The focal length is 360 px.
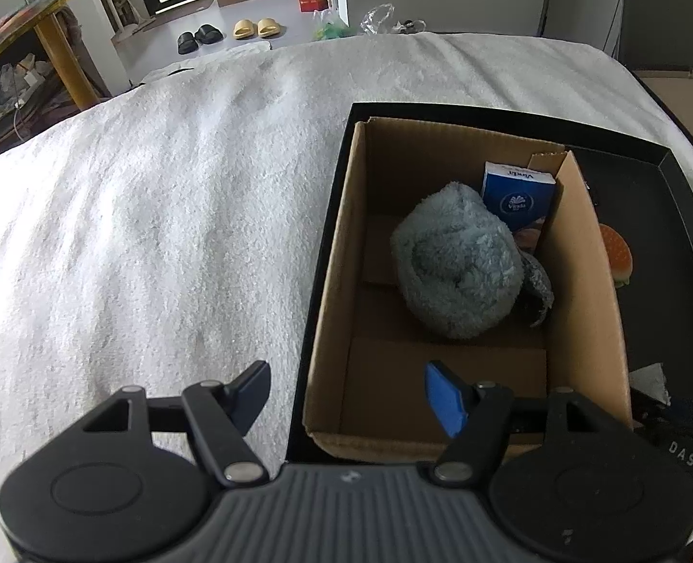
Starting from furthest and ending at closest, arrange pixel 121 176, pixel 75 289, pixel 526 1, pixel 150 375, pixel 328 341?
1. pixel 526 1
2. pixel 121 176
3. pixel 75 289
4. pixel 150 375
5. pixel 328 341

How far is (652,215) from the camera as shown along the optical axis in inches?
11.19

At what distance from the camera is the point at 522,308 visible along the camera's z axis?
23.0 centimetres

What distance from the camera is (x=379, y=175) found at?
0.254 meters

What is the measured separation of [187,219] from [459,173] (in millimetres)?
259

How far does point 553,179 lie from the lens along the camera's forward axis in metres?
0.216

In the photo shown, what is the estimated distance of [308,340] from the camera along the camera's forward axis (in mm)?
221

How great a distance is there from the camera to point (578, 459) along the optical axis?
5.5 centimetres

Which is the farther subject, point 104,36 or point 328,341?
point 104,36

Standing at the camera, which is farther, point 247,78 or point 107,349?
point 247,78

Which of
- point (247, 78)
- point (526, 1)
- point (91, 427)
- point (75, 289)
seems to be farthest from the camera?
point (526, 1)

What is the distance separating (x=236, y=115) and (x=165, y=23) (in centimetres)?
260.6

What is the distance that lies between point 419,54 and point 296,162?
29.1cm

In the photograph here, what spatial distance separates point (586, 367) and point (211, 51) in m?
1.984

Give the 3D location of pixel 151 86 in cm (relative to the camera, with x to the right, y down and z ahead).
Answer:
(-34.6, -34.6, 49.8)

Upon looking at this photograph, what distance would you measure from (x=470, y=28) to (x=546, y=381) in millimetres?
1621

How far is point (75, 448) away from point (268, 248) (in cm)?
25.6

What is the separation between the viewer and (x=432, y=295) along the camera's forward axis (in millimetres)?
206

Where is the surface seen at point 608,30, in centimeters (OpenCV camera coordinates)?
(96.5, -92.7, 80.1)

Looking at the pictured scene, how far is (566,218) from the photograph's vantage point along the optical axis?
20.8 cm

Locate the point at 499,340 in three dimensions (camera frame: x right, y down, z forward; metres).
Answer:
(0.105, 0.041, 0.230)

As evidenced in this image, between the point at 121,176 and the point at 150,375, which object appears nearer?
the point at 150,375

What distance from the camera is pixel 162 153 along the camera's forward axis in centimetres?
40.3
